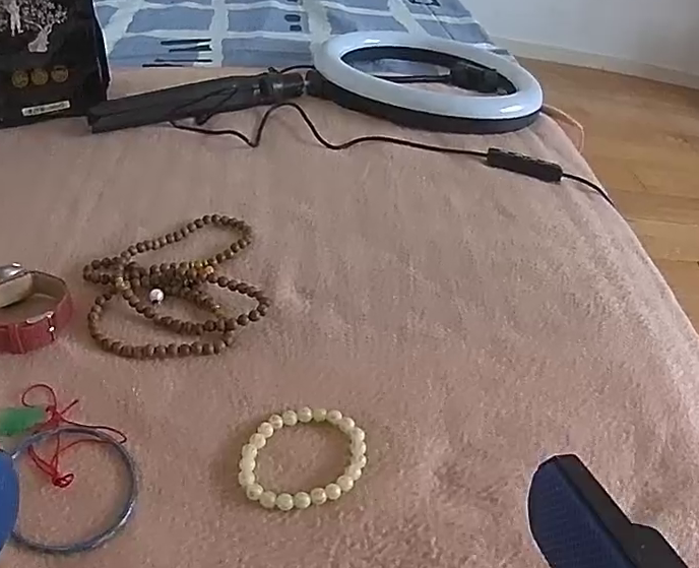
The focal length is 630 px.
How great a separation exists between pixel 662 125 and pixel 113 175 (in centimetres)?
153.2

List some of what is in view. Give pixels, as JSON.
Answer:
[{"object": "cream bead bracelet", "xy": [302, 458]}, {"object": "red-strapped watch", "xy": [20, 311]}]

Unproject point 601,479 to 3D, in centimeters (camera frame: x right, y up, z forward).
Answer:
(13.7, -10.3, 30.3)

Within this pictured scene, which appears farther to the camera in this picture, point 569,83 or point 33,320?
point 569,83

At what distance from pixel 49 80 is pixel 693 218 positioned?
120.3 centimetres

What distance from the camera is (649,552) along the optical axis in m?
0.08

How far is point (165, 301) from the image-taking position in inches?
14.32

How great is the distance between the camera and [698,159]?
4.592 feet

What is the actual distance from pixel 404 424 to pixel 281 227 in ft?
0.59

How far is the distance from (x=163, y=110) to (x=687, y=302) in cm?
88.2

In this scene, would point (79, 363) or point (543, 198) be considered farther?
point (543, 198)

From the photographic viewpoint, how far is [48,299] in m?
0.35

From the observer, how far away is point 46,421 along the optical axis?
28.6cm

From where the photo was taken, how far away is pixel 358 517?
27.3 cm

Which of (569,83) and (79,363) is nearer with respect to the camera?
(79,363)

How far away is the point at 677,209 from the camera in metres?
1.19

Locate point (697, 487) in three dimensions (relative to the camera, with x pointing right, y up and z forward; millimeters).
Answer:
(198, -112, 298)

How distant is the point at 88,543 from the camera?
240 mm
